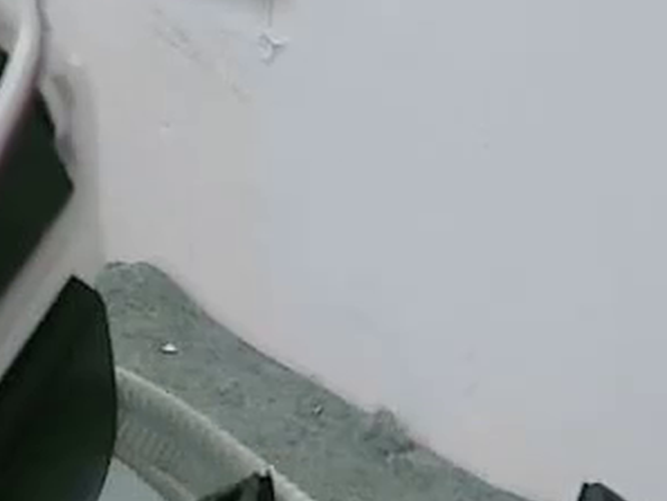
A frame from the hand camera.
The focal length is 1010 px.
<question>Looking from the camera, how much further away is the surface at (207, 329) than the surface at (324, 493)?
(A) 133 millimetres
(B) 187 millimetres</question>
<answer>(A)</answer>
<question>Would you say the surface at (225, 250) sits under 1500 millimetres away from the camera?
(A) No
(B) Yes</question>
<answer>(B)</answer>
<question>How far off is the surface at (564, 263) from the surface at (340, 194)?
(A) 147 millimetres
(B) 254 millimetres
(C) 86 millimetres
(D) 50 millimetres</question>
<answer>(A)</answer>
